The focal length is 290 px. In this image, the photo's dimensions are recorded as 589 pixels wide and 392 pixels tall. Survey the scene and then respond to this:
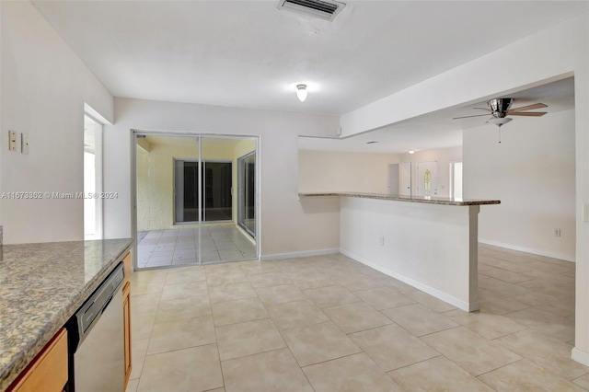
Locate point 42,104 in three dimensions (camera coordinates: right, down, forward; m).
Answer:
(-1.78, -0.65, 2.09)

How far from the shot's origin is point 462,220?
116 inches

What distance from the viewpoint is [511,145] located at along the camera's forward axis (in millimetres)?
5480

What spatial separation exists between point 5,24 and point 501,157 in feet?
22.6

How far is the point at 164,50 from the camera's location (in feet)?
8.55

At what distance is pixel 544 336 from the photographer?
94.4 inches

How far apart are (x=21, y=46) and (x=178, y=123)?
2394 mm

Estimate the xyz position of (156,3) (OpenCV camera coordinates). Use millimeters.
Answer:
(-914, -1281, 1957)

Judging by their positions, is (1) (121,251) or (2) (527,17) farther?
(2) (527,17)

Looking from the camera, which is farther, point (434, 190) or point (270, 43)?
point (434, 190)

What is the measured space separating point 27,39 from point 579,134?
3.76 meters

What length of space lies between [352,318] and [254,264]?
2.13 metres

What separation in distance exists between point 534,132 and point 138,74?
20.3ft

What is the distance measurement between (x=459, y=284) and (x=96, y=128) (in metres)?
4.71

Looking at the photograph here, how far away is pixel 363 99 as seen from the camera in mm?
4133

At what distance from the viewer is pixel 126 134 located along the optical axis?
4.05 m

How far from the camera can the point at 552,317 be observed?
2.73 metres

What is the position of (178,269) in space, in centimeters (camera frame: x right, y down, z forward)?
(-169, 106, 428)

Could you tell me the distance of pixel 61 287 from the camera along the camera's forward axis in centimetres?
103

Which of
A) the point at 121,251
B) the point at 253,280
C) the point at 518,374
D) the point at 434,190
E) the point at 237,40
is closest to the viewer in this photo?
the point at 121,251

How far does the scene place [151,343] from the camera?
7.50ft

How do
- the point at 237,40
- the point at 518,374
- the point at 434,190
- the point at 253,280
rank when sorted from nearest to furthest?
the point at 518,374 → the point at 237,40 → the point at 253,280 → the point at 434,190

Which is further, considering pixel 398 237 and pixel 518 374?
pixel 398 237
